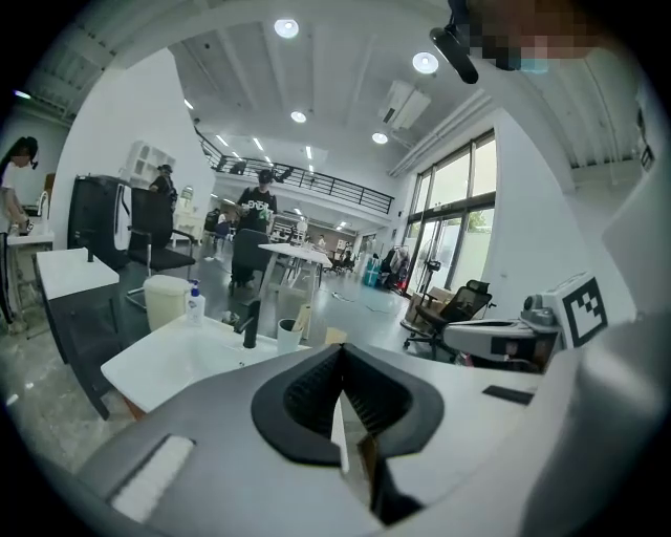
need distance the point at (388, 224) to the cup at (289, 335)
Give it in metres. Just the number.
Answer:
6.31
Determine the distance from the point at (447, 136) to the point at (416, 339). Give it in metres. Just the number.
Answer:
5.04
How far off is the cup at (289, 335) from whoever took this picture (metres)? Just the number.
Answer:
0.44
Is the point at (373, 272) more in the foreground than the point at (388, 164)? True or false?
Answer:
true
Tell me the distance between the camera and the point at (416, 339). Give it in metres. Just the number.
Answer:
1.66
